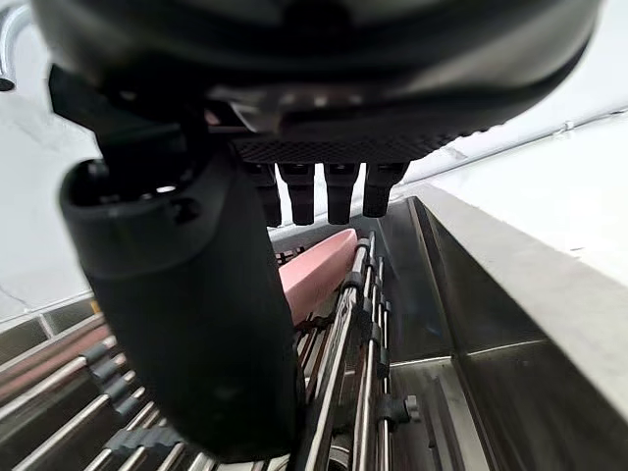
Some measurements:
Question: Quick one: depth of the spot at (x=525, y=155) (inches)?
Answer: 15.1 in, roughly.

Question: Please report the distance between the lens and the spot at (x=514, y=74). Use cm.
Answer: 6.1 cm.

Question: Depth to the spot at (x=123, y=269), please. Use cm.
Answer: It's 5.1 cm away.

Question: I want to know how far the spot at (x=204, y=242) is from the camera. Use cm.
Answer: Roughly 5.4 cm.

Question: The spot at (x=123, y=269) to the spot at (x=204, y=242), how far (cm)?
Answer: Best guess: 1.4 cm.

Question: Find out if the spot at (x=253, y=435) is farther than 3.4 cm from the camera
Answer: Yes.

